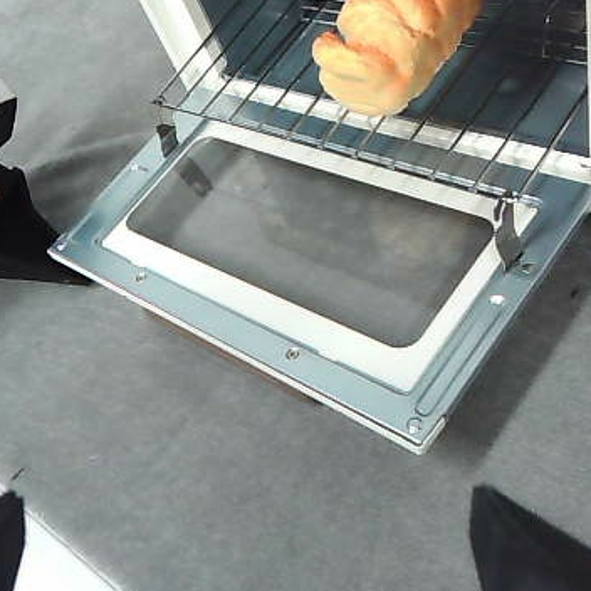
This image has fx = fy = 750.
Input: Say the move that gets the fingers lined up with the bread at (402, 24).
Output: 7.6 cm to the right, 7.8 cm up
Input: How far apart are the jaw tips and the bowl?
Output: Not in view
